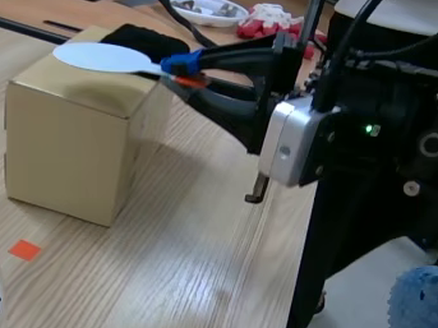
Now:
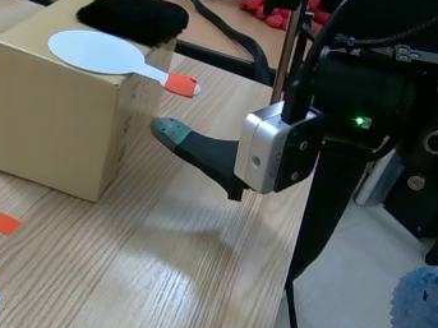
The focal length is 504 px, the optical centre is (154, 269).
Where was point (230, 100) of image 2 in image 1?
hidden
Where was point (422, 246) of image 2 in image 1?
[428, 258]
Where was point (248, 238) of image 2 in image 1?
[255, 254]
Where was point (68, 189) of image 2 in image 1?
[83, 215]
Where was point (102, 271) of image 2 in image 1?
[119, 291]
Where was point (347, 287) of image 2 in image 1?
[356, 300]
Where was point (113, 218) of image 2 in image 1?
[126, 241]
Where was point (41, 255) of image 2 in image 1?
[61, 278]
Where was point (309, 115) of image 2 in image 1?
moved
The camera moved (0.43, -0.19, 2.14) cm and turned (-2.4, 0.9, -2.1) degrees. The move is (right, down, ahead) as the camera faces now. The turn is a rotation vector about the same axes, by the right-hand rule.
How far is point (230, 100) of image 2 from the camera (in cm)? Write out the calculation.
In image 1: hidden, so can't triangulate
Depth ≈ 59.4 cm
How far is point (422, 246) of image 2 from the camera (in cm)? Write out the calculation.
In image 1: (428, 258)
Lens distortion: small
Without the rotation = (428, 258) rotated by (2.4, -0.9, 2.1) degrees = (419, 247)
Disparity in x = 419 - 422 = -3 px, too small to triangulate
Depth ≈ 183.6 cm
